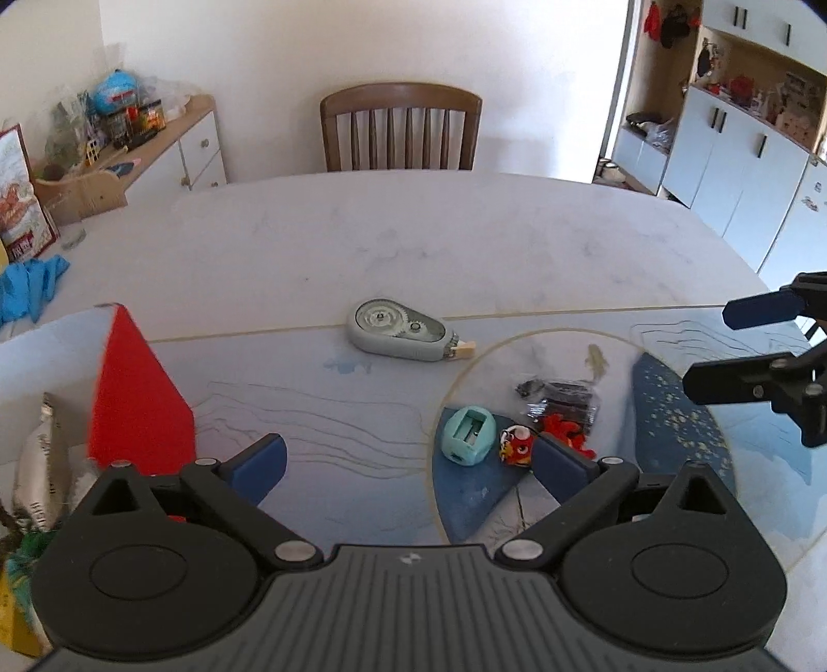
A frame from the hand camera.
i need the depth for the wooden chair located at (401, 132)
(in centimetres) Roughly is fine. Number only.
99
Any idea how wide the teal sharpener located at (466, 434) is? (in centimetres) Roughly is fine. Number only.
3
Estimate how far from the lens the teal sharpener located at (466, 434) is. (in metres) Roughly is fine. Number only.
0.22
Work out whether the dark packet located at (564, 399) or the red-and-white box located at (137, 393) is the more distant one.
dark packet
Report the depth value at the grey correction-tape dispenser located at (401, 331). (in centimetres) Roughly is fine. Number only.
28
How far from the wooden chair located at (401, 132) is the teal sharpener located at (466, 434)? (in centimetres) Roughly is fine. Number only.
102
